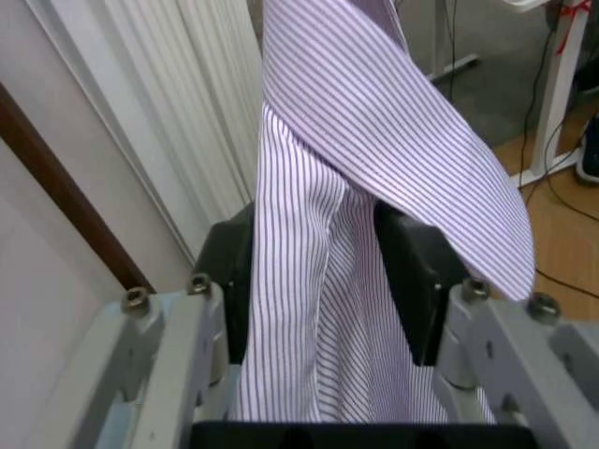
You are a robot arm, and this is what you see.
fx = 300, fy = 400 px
**Question:** Is point [589, 161] more in the foreground than point [448, 66]?
**Answer:** yes

**Question:** Which sits closer to the camera, point [577, 241] or point [462, 51], in this frame? Answer in a sentence.
**Answer:** When point [577, 241] and point [462, 51] are compared by distance to the camera, the closer is point [577, 241].

**Question:** i need the depth for point [550, 273]
Answer in a sentence.
**Answer:** From the viewpoint of this photo, point [550, 273] is 1.13 m away.

**Question:** depth check: point [536, 205] vs point [460, 95], which is farther
Answer in a sentence.
**Answer:** Out of point [536, 205] and point [460, 95], the one further from the camera is point [460, 95].

**Question:** What's the distance between point [577, 241] and point [550, 273]? Answer in a sentence.
**Answer:** Measured point to point, point [577, 241] and point [550, 273] are 0.16 m apart.

